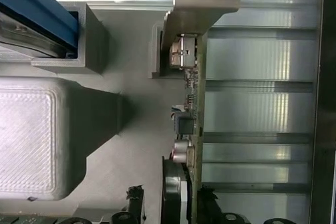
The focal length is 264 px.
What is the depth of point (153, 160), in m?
0.200
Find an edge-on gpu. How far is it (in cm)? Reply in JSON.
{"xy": [190, 125], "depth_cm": 12.4}
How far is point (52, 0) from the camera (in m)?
0.119
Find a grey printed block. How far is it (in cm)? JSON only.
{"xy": [7, 136], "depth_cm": 5.7}
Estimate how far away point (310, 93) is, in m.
0.197
